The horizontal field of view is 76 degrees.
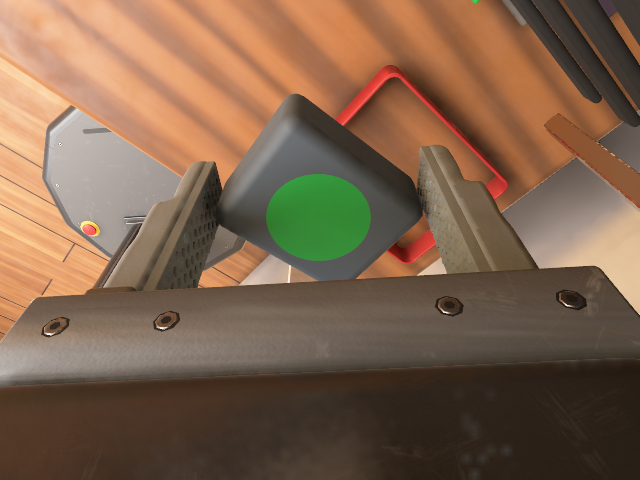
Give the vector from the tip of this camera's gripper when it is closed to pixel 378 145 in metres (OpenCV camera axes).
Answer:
(0.055, -0.063, 0.218)

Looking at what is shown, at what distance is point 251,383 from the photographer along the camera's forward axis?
6.2 cm

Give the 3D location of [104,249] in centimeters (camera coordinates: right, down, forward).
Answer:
(-57.7, 2.5, 109.4)

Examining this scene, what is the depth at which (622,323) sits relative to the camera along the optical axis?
66 mm

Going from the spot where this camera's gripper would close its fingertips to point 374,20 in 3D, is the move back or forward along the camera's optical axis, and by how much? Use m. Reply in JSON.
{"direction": "forward", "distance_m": 0.156}

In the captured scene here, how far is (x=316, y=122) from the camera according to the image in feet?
0.420

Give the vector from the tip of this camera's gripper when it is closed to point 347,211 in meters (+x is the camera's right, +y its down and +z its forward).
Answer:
(0.010, 0.016, -0.023)

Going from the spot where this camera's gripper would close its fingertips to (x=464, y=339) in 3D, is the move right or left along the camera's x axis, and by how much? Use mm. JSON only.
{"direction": "right", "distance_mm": 24}

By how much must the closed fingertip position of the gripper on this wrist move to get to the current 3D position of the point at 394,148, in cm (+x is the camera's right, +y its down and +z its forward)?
(7.0, -6.0, 22.0)

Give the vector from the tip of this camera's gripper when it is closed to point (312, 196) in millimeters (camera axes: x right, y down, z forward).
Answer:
(-2, 11, -27)

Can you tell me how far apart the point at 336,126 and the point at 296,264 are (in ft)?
0.170

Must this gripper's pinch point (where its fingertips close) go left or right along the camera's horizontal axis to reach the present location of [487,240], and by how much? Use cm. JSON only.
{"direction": "right", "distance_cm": 4.3}

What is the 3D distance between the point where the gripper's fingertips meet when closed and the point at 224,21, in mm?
226

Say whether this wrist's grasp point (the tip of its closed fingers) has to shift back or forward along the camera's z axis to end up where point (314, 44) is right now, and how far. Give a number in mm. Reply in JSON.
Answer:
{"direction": "forward", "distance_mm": 166}

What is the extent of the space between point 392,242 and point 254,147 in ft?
0.193

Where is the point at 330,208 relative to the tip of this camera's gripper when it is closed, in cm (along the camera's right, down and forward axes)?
(0.4, 1.5, -2.4)

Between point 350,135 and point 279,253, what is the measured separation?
0.161 feet

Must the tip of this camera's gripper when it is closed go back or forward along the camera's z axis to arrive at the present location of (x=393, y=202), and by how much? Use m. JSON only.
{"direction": "back", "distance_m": 0.025}

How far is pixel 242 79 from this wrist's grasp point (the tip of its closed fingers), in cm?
22.3

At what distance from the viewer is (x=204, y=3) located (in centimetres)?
31.1
